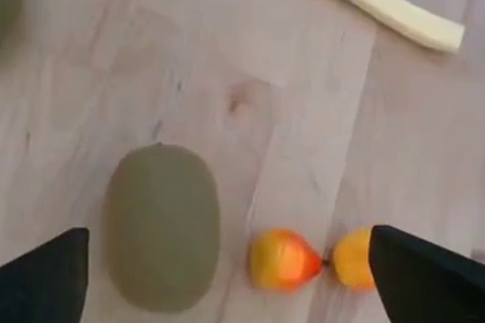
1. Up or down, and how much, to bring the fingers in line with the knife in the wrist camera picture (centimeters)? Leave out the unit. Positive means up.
4.1
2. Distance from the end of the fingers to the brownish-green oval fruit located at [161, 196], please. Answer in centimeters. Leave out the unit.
6.7
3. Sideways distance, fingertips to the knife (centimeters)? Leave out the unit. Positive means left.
-14.2
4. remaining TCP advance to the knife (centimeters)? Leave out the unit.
18.5
